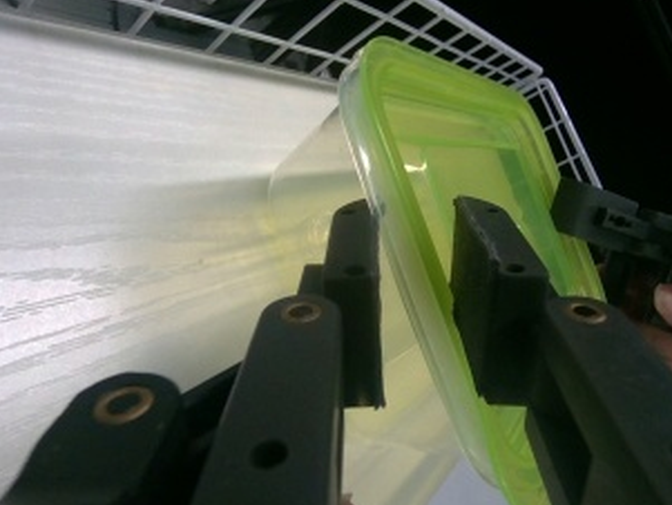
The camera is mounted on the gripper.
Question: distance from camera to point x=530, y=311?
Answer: 78 mm

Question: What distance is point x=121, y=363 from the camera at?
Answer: 113 mm

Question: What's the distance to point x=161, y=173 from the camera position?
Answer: 136 mm

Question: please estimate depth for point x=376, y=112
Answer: 108 mm

